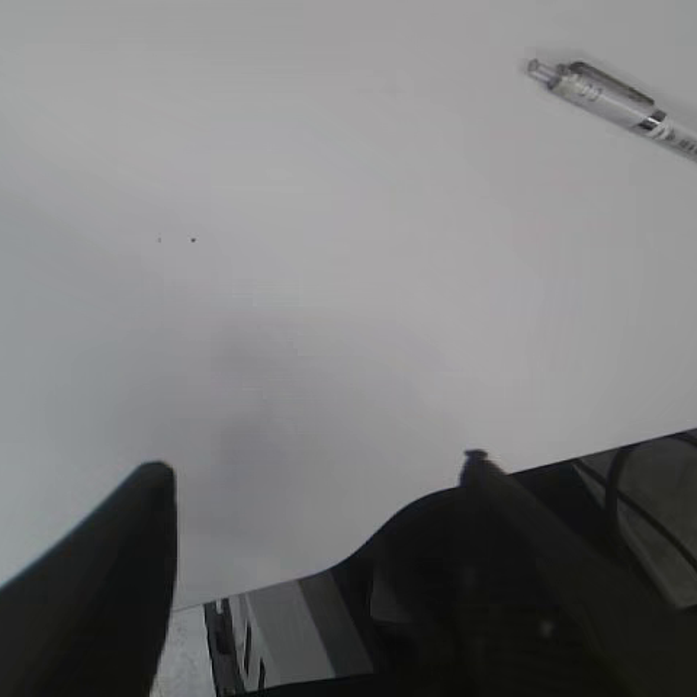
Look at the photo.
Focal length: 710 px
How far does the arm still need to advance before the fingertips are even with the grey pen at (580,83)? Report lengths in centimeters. around 21.2 centimeters
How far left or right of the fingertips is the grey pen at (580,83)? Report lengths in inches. right by 4.3 inches
